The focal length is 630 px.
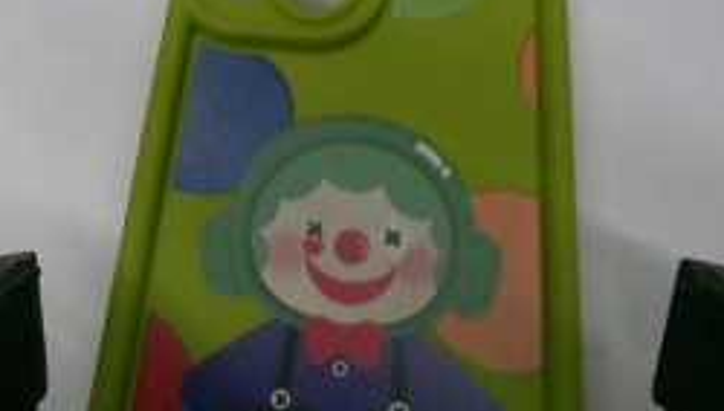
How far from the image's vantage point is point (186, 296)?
0.10 m

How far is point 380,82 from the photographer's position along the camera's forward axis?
0.383 ft

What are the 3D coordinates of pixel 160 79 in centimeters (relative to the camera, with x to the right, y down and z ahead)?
(-3.7, -2.3, 11.4)

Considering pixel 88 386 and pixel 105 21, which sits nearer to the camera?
pixel 88 386

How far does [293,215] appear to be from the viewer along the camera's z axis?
106mm

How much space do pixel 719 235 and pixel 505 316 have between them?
46 mm

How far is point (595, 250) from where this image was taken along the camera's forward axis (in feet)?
0.39

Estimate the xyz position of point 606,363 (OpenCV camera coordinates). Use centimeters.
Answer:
(4.1, 2.7, 11.2)

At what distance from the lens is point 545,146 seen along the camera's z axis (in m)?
0.12

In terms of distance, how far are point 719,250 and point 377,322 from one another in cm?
6.5

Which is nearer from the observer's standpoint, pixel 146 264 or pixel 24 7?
pixel 146 264

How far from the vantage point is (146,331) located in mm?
98

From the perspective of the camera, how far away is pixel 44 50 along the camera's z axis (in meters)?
0.13

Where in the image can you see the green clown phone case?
(354,256)

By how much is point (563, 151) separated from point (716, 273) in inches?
1.43

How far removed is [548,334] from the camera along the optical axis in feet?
0.34

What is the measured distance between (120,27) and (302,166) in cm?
5.5
